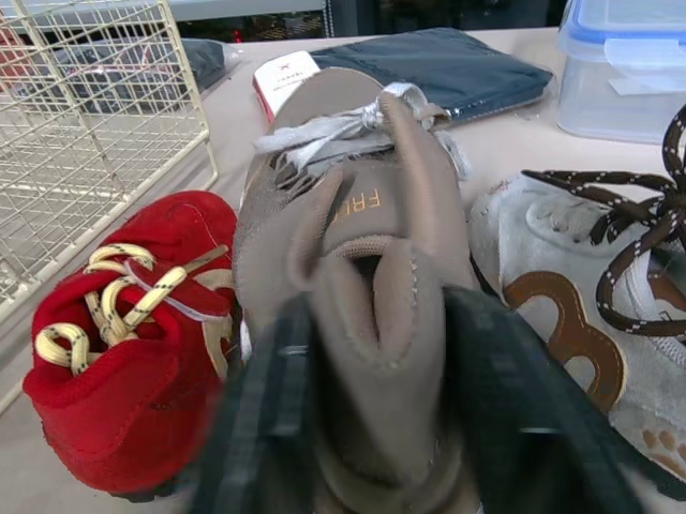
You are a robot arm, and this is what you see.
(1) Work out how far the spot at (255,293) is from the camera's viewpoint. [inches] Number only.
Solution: 4.6
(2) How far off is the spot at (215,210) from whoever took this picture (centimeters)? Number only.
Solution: 22.1
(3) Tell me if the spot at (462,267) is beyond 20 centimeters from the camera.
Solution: nope
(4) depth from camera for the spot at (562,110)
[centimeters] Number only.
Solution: 29.2
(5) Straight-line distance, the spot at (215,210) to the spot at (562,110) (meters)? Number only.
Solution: 0.246
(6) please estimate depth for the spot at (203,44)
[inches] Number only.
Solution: 18.9
